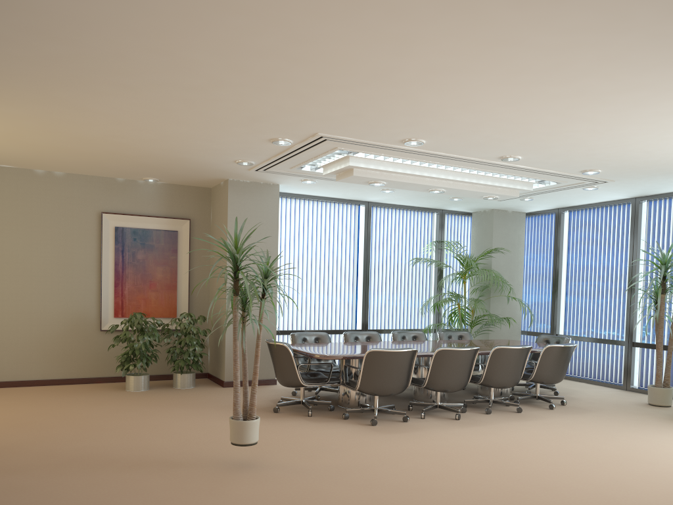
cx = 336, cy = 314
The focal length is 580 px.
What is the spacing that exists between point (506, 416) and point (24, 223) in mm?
6940

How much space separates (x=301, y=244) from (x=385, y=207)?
5.76ft

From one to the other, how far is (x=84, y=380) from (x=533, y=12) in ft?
25.0

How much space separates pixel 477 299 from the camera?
9.89 meters

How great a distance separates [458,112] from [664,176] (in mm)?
3976

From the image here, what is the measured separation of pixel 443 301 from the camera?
31.7 feet

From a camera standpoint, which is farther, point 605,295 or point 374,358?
point 605,295

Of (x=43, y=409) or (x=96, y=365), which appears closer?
(x=43, y=409)

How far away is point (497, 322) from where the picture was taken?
10.2 metres

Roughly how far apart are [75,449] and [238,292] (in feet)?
6.98

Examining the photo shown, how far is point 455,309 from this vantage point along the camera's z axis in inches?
446

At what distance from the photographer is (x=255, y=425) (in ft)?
15.5

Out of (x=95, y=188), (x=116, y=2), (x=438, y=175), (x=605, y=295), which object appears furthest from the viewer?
(x=605, y=295)

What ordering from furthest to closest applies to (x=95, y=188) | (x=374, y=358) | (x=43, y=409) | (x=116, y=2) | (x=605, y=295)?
(x=605, y=295), (x=95, y=188), (x=43, y=409), (x=374, y=358), (x=116, y=2)

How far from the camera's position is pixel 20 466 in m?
4.64

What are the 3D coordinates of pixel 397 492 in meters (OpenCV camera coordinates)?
(0.45, 1.32, 4.27)

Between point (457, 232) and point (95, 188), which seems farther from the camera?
point (457, 232)

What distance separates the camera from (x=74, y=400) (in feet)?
23.9

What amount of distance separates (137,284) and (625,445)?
682 cm

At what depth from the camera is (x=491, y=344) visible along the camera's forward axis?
838 cm

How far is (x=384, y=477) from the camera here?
4622 millimetres

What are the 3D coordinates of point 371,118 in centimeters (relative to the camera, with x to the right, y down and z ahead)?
(31, -178, 527)

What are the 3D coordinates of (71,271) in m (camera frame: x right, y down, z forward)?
(-3.82, -0.62, 8.36)
